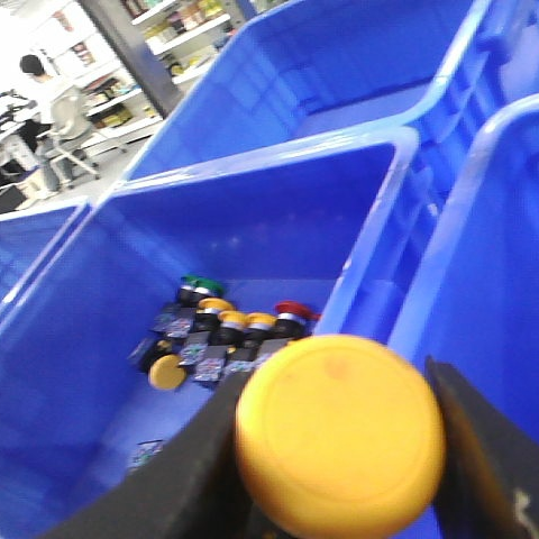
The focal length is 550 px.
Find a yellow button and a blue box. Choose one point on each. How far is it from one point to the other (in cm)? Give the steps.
Yellow button: pixel (339, 426), depth: about 9.3 cm
Blue box: pixel (270, 221), depth: about 52.3 cm
Offset across the image: about 8.5 cm
Depth offset = 52.3 - 9.3 = 43.0 cm
Distance = sqrt(offset across the image^2 + depth offset^2) = sqrt(8.5^2 + 43.0^2) = 43.8 cm
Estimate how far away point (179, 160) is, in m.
0.698
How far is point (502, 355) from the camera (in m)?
0.301
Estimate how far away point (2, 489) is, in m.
0.525
